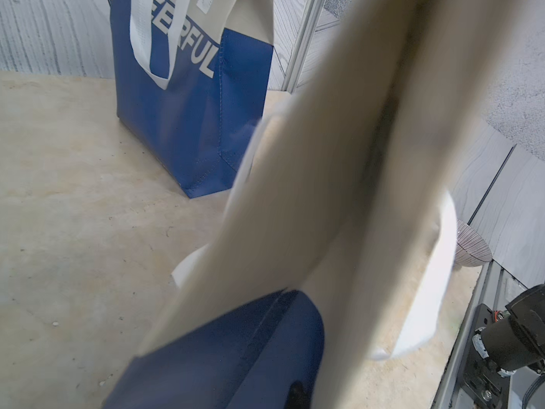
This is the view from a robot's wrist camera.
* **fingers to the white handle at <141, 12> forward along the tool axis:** 281 millimeters
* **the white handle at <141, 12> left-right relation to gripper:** left
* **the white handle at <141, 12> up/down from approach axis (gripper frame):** 166 millimeters up
